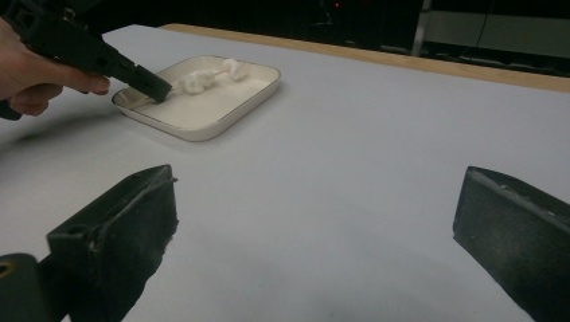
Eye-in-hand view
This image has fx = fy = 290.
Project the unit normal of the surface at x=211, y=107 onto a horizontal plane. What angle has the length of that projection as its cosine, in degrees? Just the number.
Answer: 89
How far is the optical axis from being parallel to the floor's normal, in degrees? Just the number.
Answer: 50
